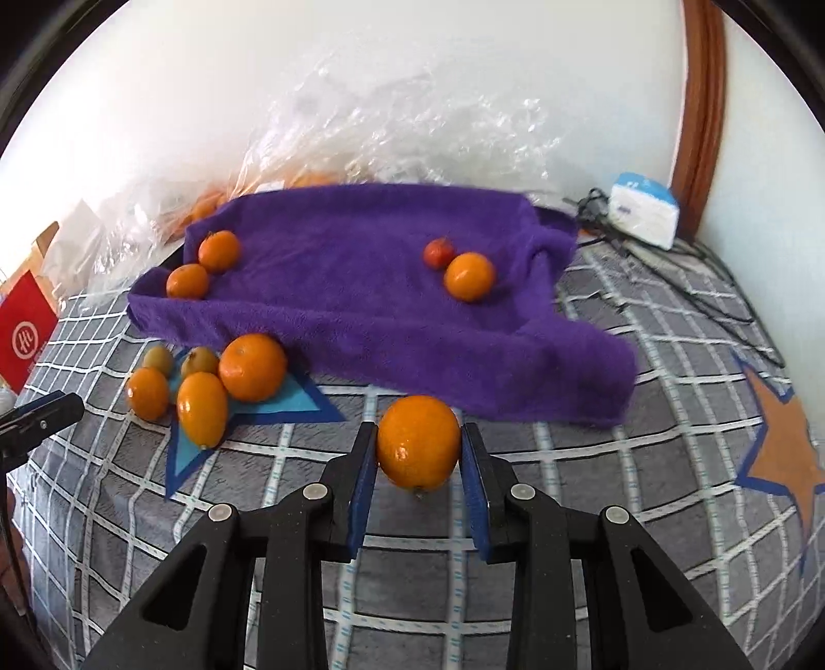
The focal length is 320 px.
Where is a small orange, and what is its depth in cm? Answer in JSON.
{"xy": [419, 433], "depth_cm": 10.2}
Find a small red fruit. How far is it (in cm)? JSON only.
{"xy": [439, 252], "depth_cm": 22.1}
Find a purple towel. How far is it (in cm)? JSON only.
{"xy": [330, 275], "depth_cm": 23.1}
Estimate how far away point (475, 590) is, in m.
0.096
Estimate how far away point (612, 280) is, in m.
0.223
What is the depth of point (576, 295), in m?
0.210
